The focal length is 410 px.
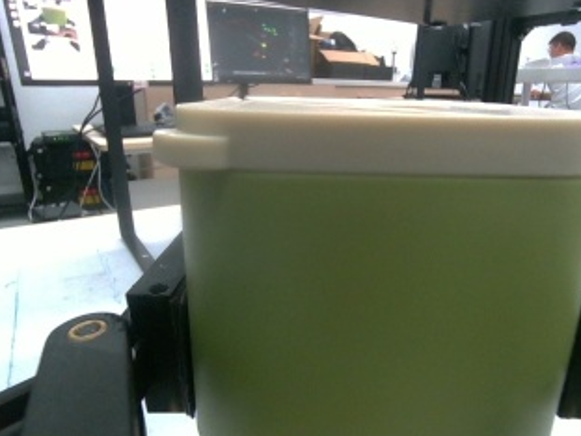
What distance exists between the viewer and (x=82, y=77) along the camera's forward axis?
1.331 m

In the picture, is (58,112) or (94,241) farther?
(58,112)

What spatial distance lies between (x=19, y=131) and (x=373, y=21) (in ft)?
8.722

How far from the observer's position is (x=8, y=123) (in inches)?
96.42

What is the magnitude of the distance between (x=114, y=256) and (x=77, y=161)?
2.519 m

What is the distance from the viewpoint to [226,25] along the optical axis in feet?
5.301

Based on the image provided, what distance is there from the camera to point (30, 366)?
0.663 ft

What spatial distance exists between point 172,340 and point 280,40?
1.816m

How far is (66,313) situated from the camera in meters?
0.246

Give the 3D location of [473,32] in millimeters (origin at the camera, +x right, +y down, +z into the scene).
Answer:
(879, -888, 1882)

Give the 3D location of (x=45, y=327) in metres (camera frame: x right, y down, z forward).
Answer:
(-0.137, 0.061, 0.234)

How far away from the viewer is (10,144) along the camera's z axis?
2482 millimetres

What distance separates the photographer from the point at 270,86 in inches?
104.43

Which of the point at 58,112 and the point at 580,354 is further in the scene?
the point at 58,112

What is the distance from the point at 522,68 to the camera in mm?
1635

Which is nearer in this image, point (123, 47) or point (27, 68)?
point (27, 68)

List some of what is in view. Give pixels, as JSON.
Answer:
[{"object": "container", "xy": [390, 293]}]

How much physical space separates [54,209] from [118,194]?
1.400 meters
